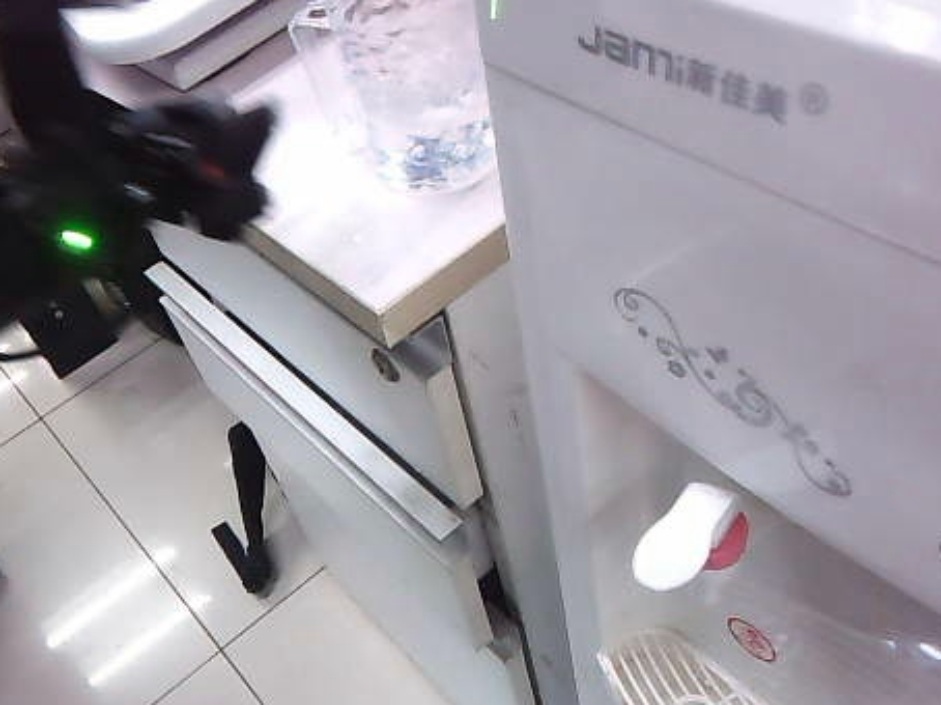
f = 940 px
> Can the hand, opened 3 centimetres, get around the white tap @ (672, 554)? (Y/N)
Y
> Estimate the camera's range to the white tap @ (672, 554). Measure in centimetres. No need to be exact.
29 centimetres
